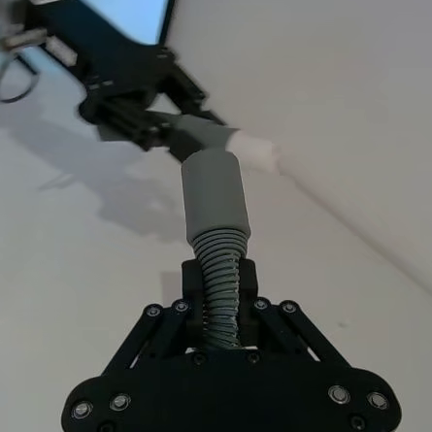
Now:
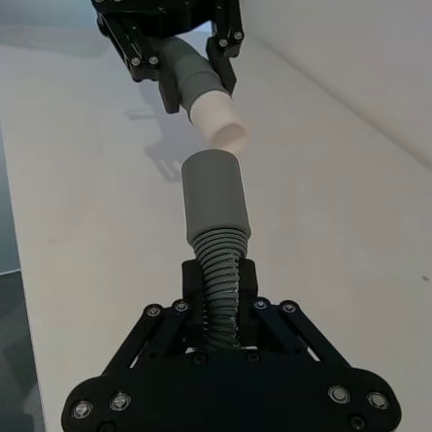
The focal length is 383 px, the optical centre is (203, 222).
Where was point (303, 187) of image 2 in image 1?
hidden
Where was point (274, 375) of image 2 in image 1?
on the gripper
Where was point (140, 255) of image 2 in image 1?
[44, 324]
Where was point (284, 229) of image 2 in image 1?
hidden
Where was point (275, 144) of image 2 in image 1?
[176, 193]
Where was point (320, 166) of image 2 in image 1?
hidden
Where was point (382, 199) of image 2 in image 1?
[275, 244]
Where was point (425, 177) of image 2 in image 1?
[309, 221]
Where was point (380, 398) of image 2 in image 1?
on the gripper
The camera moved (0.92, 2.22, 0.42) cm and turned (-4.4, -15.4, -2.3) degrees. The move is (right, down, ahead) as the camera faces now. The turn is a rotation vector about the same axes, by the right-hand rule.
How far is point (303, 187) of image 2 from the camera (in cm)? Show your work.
Match in image 1: hidden, so can't triangulate
Depth ~ 39.6 cm
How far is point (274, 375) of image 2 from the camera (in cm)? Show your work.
Match in image 1: it moves with the camera, so can't triangulate
Depth ~ 11.1 cm
